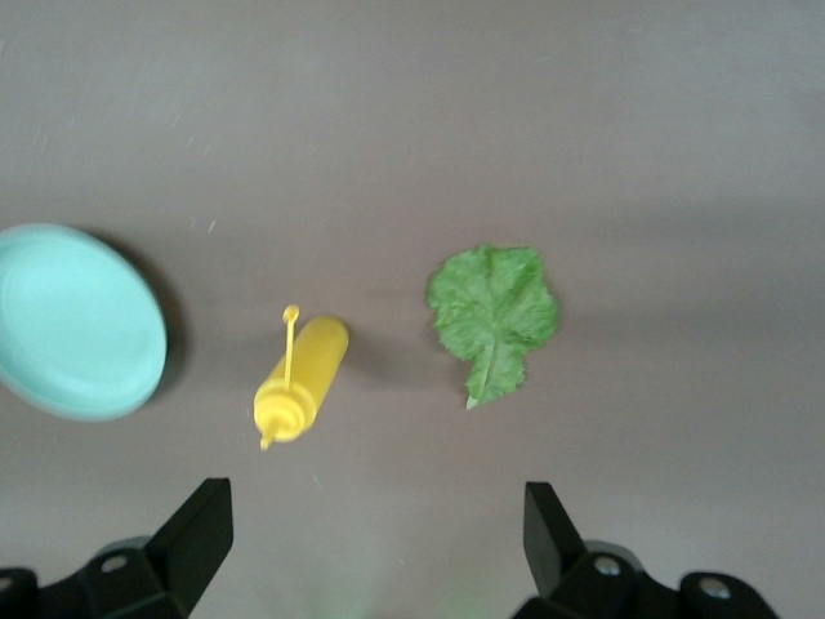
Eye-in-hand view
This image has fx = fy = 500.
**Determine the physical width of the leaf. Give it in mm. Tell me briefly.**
Width-wise, the leaf comes in at 110mm.

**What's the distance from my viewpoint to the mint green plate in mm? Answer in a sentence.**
The distance from the camera to the mint green plate comes out to 506mm.

